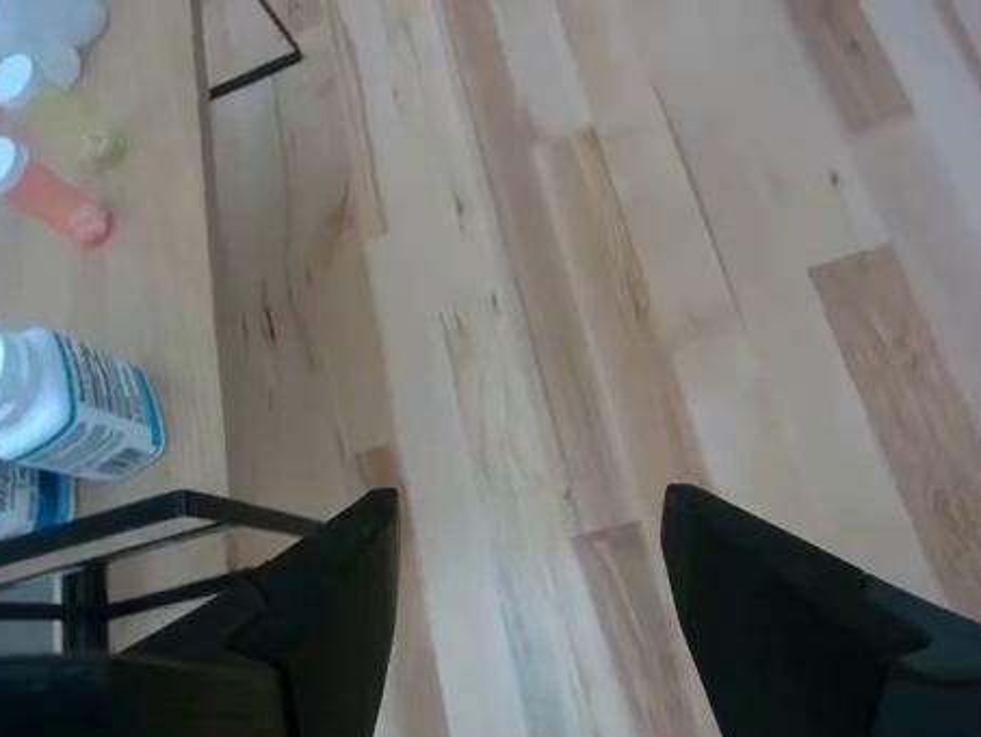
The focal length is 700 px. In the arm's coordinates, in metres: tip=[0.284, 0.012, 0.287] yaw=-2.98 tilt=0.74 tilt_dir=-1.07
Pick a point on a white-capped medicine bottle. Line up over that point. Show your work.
White-capped medicine bottle: at (29, 389)
Going straight down, the gripper lands at: (649, 611)
Gap right in the picture ≈ -0.203 m
Gap up in the picture ≈ 0.072 m
Picture right, in the arm's axes = (cos(yaw), sin(yaw)) = (cos(-2.98), sin(-2.98)) = (-0.987, -0.161)
Picture up, in the arm's axes = (-sin(yaw), cos(yaw)) = (0.161, -0.987)
Move = gap right × picture right + gap up × picture up = -0.203 × (-0.987, -0.161) + 0.072 × (0.161, -0.987) = (0.212, -0.038) m
Target = tip + move = (0.284, 0.012) + (0.212, -0.038) = (0.496, -0.026) m
Distance to move = √(0.212² + (-0.038)²) = 0.215 m
Lined up before moving (within 0.02 m)? 0.215 ≥ 0.02, so no
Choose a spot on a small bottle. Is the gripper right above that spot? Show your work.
Small bottle: at (9, 174)
Going straight down, the gripper lands at: (649, 611)
Gap right in the picture ≈ -0.252 m
Gap up in the picture ≈ 0.184 m
Picture right, in the arm's axes = (cos(yaw), sin(yaw)) = (cos(-2.98), sin(-2.98)) = (-0.987, -0.161)
Picture up, in the arm's axes = (-sin(yaw), cos(yaw)) = (0.161, -0.987)
Move = gap right × picture right + gap up × picture up = -0.252 × (-0.987, -0.161) + 0.184 × (0.161, -0.987) = (0.278, -0.141) m
Target = tip + move = (0.284, 0.012) + (0.278, -0.141) = (0.562, -0.129) m
Distance to move = √(0.278² + (-0.141)²) = 0.312 m
Lined up (within 0.02 m)? 0.312 ≥ 0.02, so no
